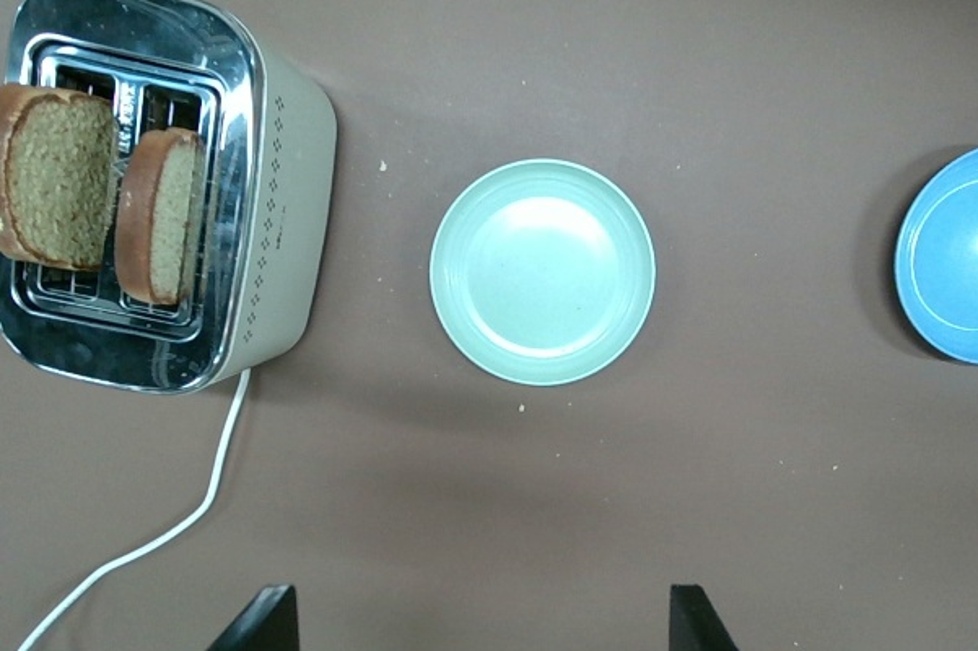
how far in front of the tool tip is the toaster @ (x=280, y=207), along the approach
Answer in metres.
0.293 metres
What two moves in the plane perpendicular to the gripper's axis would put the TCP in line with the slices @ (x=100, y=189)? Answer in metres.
left 0.267 metres, up 0.151 metres
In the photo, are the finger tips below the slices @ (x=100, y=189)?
yes
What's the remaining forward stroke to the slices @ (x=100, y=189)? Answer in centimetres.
25.5 centimetres
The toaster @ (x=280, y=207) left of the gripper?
yes
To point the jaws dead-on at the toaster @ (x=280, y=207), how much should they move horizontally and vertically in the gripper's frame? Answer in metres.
left 0.164 metres, up 0.145 metres
